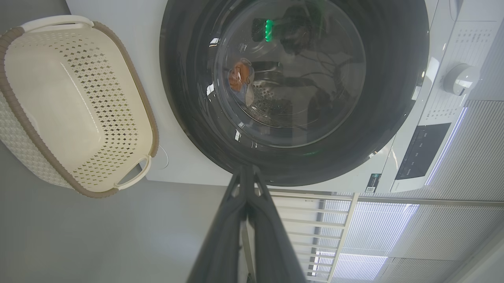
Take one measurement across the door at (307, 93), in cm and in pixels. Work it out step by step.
Actual size ≈ 42.0 cm
Opposite edges: (165, 93), (412, 93)
Size in the image = 412 − 165 = 247 px
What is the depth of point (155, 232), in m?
0.64
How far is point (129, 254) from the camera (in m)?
0.53
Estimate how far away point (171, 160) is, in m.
0.51
